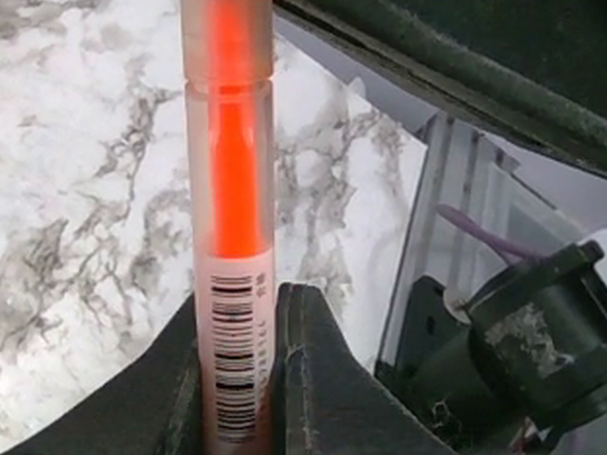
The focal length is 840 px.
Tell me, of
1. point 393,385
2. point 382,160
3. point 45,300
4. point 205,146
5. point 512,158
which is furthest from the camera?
point 512,158

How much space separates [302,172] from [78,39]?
17.6 cm

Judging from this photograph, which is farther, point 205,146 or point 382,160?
point 382,160

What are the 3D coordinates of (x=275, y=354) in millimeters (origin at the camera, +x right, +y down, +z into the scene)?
(-4, 16, 107)

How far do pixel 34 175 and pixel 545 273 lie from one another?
0.926ft

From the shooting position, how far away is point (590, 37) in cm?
11.0

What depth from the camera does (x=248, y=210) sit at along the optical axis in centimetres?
9.6

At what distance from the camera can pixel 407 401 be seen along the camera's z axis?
1.697 feet

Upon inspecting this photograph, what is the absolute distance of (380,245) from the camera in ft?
1.985

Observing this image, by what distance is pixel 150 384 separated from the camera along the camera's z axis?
0.097m

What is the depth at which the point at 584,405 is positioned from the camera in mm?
444

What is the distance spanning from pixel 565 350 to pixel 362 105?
31.2cm

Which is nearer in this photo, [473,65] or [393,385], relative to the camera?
[473,65]

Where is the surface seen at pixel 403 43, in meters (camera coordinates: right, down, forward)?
(0.011, -0.020, 0.092)

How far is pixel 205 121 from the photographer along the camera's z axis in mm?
93

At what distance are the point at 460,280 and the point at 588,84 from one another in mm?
528

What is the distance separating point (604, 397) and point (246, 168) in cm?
39.4

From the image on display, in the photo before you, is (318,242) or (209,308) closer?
(209,308)

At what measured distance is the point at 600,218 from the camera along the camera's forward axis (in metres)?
0.784

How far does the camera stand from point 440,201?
2.229 feet

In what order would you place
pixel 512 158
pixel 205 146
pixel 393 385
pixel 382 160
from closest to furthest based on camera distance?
1. pixel 205 146
2. pixel 393 385
3. pixel 382 160
4. pixel 512 158

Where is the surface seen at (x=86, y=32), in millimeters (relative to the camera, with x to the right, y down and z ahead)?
(-143, -129, 550)

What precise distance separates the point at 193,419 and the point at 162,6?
22.25 inches
